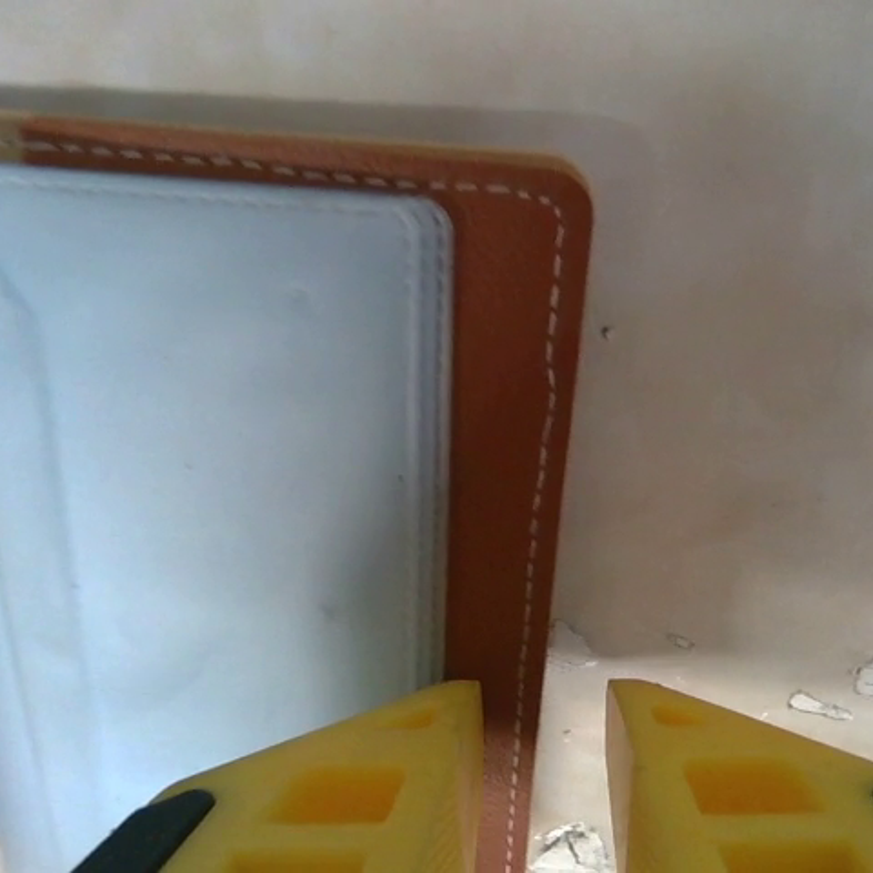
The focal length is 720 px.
* **end effector line-up move for the wallet:** 0.033 metres left, 0.044 metres up
